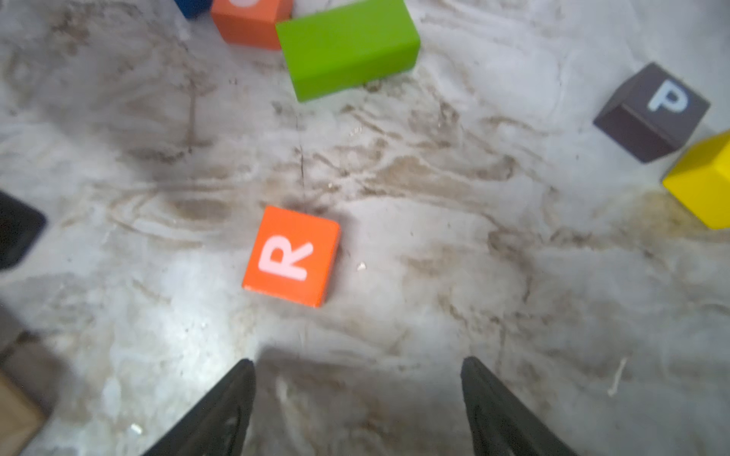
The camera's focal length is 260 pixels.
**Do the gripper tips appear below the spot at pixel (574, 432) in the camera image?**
no

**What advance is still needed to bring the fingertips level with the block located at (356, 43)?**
7 centimetres

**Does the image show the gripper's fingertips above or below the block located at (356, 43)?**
below

